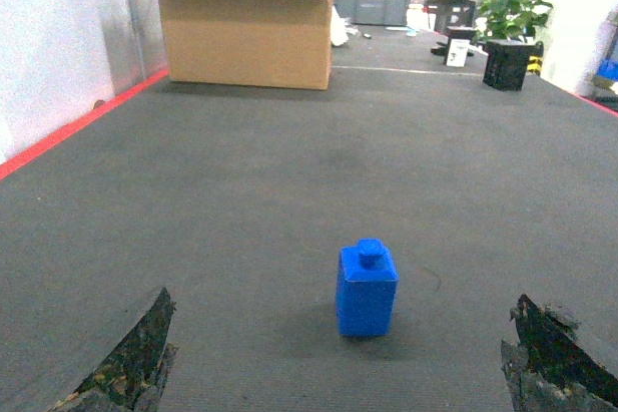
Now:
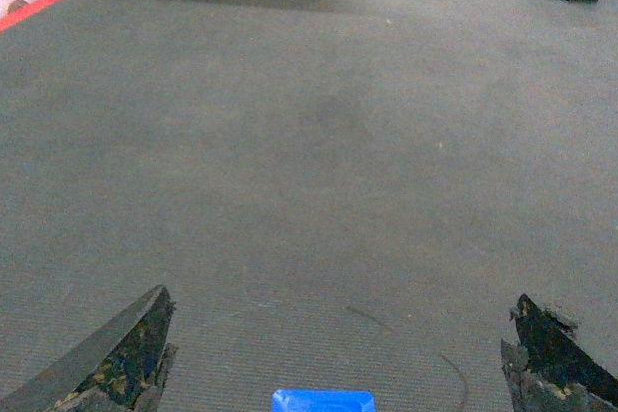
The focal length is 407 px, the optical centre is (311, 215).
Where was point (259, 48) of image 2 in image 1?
[281, 124]
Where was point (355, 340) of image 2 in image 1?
hidden
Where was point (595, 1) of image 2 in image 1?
[518, 89]
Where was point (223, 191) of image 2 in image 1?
[278, 200]
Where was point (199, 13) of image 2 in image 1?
[232, 103]
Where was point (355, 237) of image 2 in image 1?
[366, 219]
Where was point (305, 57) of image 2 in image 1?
[315, 128]
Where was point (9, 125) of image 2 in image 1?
[126, 170]
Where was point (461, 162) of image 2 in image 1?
[429, 182]
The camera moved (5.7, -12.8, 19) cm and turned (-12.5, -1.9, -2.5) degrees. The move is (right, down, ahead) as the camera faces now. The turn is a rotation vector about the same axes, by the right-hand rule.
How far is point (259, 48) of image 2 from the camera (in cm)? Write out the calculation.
In image 1: (281, 124)
Lens distortion: small
With the camera's turn undone = (281, 124) rotated by (12.5, 1.9, 2.5) degrees = (299, 24)
Shift in x = 299 − 259 = 40 px
Pixels from centre = 299 − 311 = -12 px
Depth = (focal length × move right − pixels from centre × move ahead) ÷ shift = (407 × 5.7 − (-12) × 19) ÷ 40 = (2319.9 − (-228)) ÷ 40 = 2547.9 ÷ 40 = 63.7 cm
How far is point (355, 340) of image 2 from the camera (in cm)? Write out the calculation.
In image 1: hidden, so can't triangulate
Depth ≈ 27.1 cm
